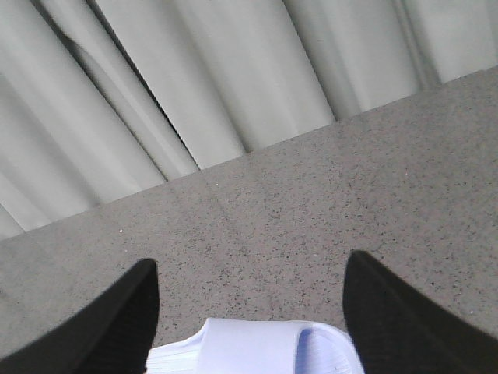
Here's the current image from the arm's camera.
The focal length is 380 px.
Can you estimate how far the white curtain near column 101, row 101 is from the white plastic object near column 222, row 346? 518 millimetres.
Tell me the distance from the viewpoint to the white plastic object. 297 millimetres.
